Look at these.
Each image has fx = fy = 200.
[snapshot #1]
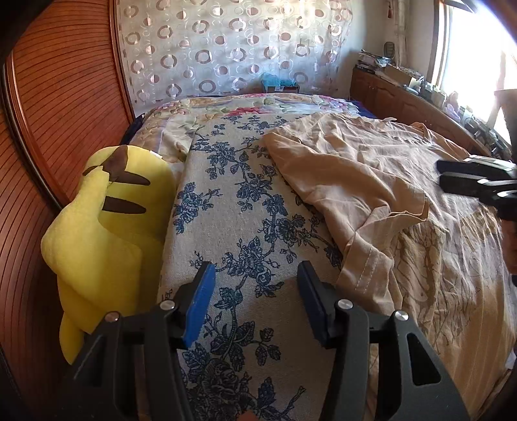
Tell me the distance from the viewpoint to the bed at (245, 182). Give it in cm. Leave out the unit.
17.9
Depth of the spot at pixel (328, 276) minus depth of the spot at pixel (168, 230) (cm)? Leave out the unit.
-2.4
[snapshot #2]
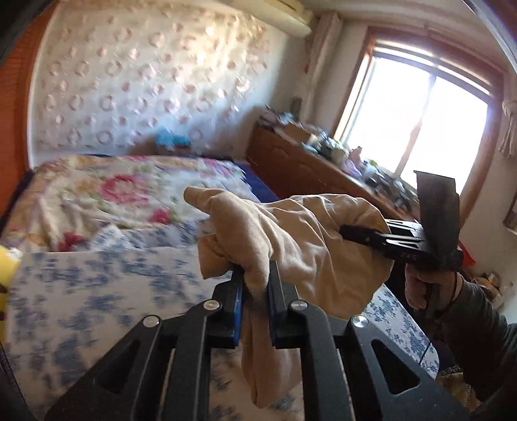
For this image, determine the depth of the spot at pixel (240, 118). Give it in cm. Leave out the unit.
193.0
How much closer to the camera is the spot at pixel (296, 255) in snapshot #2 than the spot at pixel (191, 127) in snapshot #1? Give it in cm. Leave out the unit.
69.2
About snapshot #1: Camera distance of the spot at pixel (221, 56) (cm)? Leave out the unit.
135.6
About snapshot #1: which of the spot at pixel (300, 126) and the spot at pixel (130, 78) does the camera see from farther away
spot at pixel (130, 78)
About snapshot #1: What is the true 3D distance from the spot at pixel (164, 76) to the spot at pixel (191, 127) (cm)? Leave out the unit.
117.0
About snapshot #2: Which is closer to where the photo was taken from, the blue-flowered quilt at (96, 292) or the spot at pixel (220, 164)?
blue-flowered quilt at (96, 292)
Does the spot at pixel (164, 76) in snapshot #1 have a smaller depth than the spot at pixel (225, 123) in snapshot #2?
yes
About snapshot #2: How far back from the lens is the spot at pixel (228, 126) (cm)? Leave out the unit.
191.7
